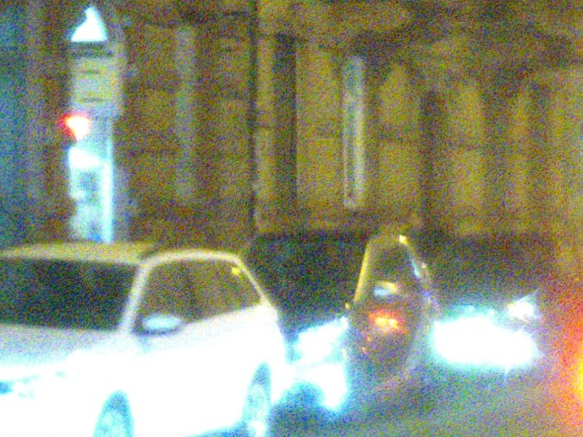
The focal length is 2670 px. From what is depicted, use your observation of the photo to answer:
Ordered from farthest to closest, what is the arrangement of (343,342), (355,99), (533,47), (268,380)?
(533,47) → (355,99) → (343,342) → (268,380)

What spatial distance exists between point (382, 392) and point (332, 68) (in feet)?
41.8

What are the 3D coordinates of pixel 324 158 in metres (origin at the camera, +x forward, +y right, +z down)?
(33.41, 0.41, -0.74)

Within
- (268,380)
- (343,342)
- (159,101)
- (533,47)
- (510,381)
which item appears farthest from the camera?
(533,47)

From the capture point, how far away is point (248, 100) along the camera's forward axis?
101 feet

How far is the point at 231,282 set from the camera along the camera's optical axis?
1773 cm

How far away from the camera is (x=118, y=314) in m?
16.6

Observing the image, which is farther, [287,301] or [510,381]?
[510,381]

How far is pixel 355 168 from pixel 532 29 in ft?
23.1

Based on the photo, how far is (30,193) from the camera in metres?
25.9

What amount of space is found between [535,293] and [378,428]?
6020mm

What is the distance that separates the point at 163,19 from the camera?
28039 millimetres

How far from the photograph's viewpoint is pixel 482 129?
39049 millimetres

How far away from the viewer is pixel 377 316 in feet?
69.0

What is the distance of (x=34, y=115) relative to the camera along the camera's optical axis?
2605 centimetres

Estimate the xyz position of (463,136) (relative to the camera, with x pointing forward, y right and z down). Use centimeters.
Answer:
(3898, 250, -118)

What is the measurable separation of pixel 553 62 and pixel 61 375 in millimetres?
26472

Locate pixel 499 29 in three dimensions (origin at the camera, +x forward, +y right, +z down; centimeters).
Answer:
(4006, 311, -282)

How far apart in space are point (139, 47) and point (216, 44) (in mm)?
4587

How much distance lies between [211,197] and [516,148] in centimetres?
1286

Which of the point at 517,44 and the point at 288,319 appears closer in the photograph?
the point at 288,319

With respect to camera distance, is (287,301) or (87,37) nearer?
(287,301)

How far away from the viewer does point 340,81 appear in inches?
1315
